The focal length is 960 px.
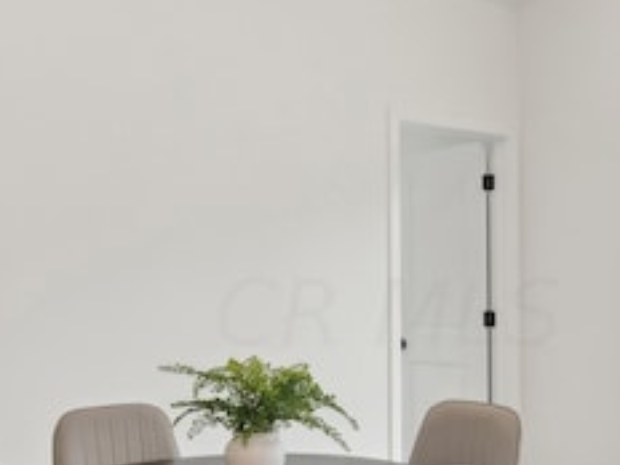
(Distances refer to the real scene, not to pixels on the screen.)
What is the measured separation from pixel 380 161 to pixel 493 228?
0.85 m

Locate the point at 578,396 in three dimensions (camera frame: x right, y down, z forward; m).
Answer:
(1.31, 0.80, 4.53)

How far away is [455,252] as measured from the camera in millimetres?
5090

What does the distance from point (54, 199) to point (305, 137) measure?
3.74 ft

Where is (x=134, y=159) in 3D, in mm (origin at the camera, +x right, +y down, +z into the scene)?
(-644, -265, 3681)

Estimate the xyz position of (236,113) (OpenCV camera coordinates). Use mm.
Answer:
(-287, -470, 3953)

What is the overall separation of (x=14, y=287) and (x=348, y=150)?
1585 mm

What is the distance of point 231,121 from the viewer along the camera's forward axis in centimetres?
394

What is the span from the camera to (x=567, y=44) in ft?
15.3

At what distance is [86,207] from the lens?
11.7 feet

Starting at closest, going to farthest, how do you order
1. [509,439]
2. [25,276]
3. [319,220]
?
[509,439], [25,276], [319,220]

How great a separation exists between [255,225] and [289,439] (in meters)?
0.92

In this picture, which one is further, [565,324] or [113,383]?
[565,324]

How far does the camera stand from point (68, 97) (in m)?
3.54

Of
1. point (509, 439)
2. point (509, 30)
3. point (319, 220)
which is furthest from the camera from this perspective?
point (509, 30)

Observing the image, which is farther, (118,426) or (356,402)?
(356,402)

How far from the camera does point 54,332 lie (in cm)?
346

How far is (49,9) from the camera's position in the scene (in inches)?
139

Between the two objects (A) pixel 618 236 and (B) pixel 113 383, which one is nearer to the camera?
(B) pixel 113 383

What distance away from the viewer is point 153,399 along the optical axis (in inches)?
145

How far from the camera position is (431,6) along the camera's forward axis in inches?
182

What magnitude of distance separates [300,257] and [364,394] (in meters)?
0.70

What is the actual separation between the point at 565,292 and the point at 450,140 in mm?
1009
